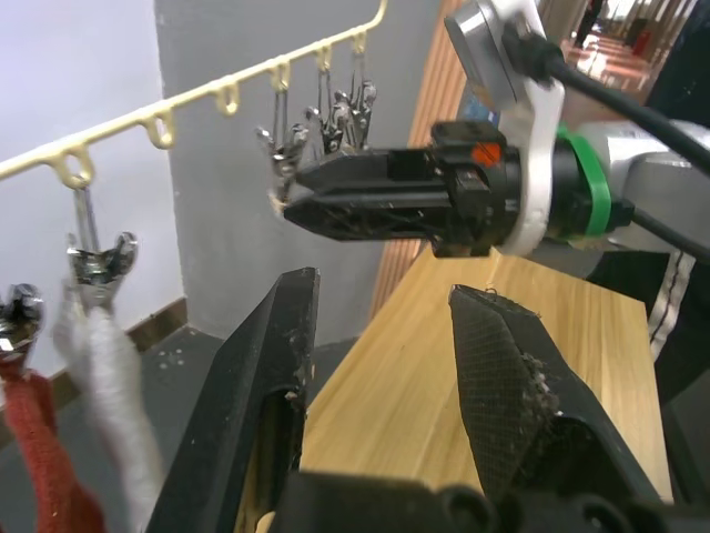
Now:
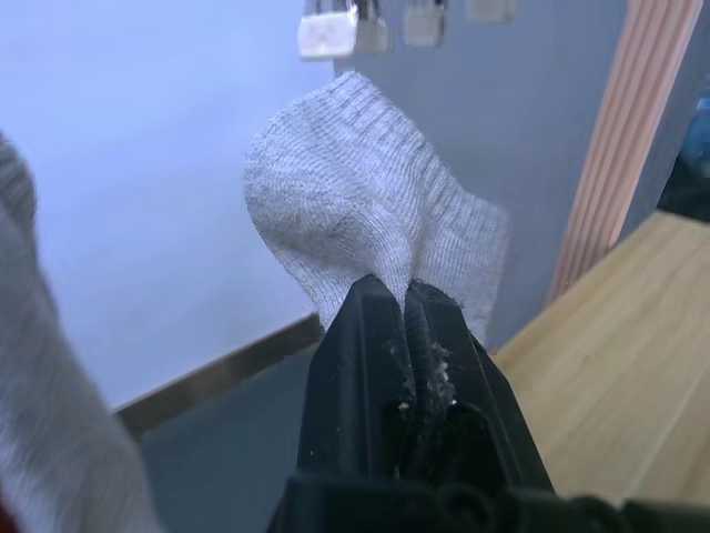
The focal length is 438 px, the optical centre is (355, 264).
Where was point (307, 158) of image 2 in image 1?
hidden
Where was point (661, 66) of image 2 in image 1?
hidden
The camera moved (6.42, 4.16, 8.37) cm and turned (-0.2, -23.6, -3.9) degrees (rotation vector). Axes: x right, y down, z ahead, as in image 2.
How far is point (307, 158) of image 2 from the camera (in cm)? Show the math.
Same point in image 1: hidden, so can't triangulate
Estimated depth ≈ 10.9 cm
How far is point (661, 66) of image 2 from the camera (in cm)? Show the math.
Same point in image 1: hidden, so can't triangulate
Estimated depth ≈ 60.2 cm
